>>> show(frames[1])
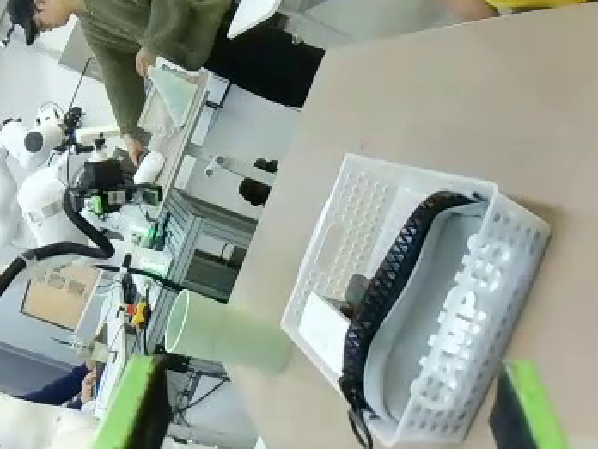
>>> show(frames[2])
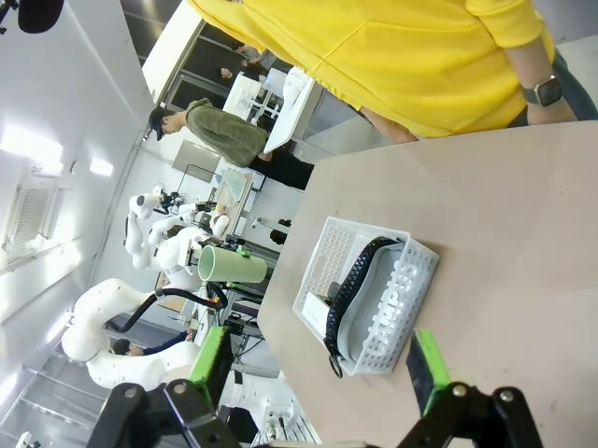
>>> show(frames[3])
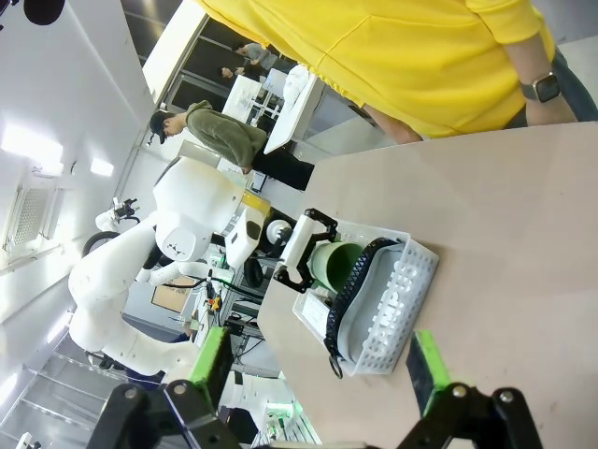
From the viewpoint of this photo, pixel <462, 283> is 35.4 centimeters away.
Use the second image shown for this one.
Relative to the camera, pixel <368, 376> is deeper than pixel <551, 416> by 25.1 centimeters.
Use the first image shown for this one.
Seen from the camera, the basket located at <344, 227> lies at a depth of 58.0 centimeters.
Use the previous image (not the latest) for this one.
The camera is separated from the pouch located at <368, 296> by 40.3 centimeters.
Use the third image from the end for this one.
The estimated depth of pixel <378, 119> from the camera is 69.1 centimeters.
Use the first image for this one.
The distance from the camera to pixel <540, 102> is 44.8 centimeters.
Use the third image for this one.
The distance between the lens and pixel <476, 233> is 35.4 centimeters.
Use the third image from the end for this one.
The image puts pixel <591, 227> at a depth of 37.4 centimeters.
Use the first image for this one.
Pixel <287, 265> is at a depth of 80.5 centimeters.
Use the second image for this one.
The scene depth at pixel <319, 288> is 58.0 centimeters.
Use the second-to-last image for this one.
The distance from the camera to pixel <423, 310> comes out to 39.9 centimeters.
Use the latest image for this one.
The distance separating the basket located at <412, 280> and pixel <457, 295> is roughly 5.8 centimeters.
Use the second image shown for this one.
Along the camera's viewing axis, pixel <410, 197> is 50.2 centimeters out.
